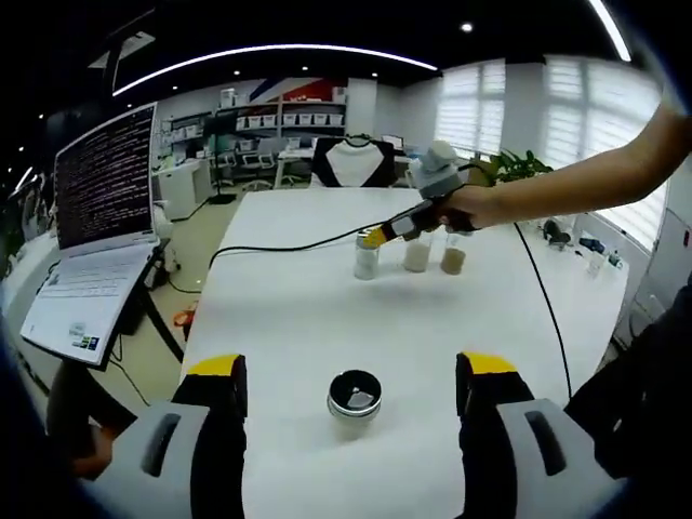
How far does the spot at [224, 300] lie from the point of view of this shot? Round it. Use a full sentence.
From the lens, the spot at [224, 300] is about 39 centimetres away.
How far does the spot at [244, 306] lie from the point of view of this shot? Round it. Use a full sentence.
From the lens, the spot at [244, 306] is about 39 centimetres away.
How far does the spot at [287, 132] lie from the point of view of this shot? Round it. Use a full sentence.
From the lens, the spot at [287, 132] is about 415 centimetres away.
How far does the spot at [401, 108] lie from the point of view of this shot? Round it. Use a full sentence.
From the lens, the spot at [401, 108] is about 457 centimetres away.
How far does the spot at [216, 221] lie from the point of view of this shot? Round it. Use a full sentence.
From the lens, the spot at [216, 221] is about 299 centimetres away.
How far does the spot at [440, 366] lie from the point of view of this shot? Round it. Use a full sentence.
From the lens, the spot at [440, 366] is about 29 centimetres away.
